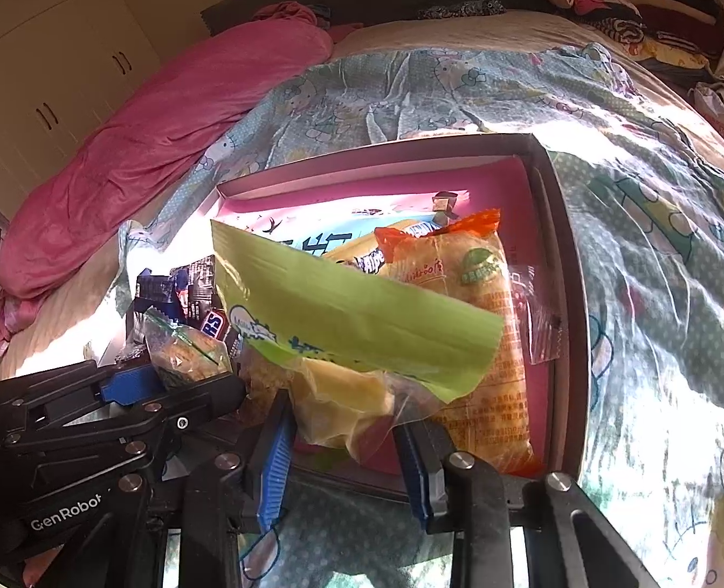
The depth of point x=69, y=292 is 42.0 cm.
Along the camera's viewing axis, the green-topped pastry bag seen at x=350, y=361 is 8.3 cm out.
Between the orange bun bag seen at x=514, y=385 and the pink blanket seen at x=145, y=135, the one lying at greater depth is the pink blanket.
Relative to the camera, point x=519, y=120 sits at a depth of 27.8 cm.
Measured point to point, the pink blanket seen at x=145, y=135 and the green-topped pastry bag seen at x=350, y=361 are 69.6 cm apart.
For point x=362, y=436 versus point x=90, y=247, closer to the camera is point x=362, y=436.
